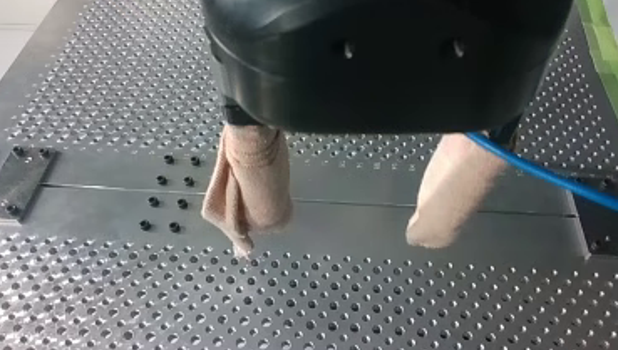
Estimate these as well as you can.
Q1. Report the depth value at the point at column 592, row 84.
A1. 25.8 inches

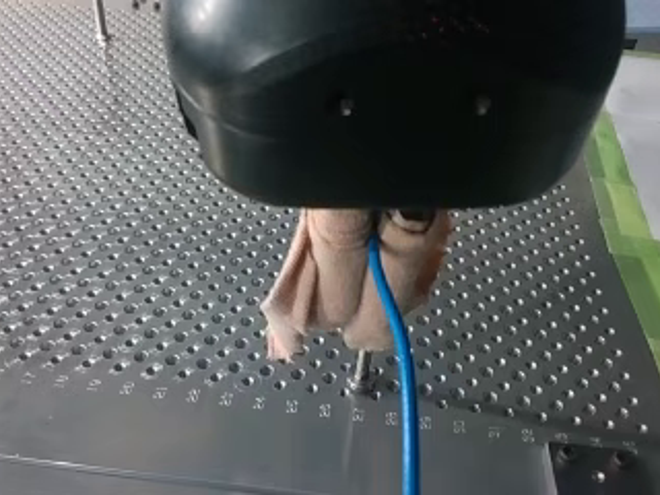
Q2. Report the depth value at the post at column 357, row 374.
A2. 14.9 inches

